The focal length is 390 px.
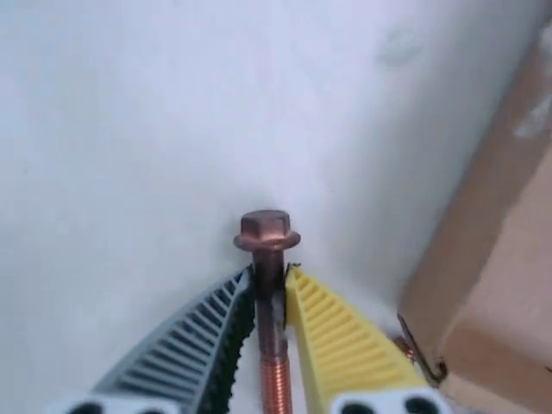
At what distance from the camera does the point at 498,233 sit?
3.62 inches

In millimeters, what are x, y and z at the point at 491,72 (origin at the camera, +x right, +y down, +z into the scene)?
(67, -43, 123)

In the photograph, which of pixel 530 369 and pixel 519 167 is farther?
pixel 530 369

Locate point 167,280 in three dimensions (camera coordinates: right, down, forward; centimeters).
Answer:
(-3.7, 2.5, 13.4)

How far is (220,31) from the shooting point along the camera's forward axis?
12.3 cm

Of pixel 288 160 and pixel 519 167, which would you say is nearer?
pixel 519 167

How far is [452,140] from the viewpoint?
12.6cm

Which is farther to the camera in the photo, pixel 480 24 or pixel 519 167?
pixel 480 24

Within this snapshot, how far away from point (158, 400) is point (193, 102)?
0.287 feet

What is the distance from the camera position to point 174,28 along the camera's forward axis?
0.123 metres

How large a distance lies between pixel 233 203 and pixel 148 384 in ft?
0.209

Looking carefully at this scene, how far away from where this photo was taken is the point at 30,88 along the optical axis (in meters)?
0.126

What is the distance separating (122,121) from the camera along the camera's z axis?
0.127m

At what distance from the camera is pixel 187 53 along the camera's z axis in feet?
0.407

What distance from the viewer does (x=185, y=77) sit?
0.410 ft

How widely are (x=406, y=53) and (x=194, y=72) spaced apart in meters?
0.067

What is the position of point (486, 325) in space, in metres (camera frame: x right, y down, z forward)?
(0.072, 0.040, 0.133)

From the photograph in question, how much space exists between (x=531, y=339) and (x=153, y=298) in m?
0.130

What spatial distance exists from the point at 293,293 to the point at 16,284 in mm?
98

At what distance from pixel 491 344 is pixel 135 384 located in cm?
11.0

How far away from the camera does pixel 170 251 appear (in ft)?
0.435
